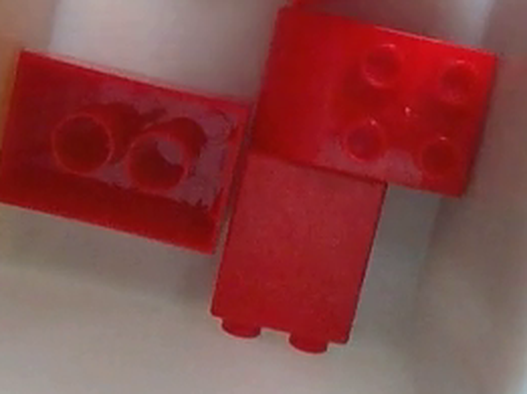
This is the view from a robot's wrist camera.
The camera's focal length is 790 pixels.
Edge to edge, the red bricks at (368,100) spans 31 mm.
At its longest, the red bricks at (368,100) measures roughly 47 mm.
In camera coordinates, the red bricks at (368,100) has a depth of 163 mm.
